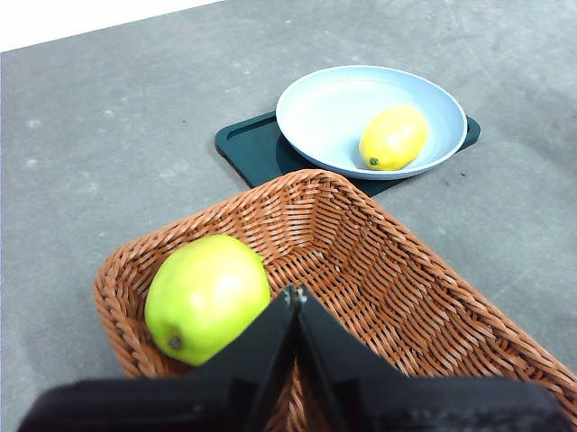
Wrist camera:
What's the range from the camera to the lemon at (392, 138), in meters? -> Roughly 0.387 m from the viewpoint.
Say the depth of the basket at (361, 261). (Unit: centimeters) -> 31.1 cm or so.
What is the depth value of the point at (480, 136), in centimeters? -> The depth is 47.0 cm.
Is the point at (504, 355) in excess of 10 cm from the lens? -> yes
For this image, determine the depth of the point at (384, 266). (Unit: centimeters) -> Roughly 29.4 cm from the viewpoint.
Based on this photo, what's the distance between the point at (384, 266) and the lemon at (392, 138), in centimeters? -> Just about 14.7 cm.
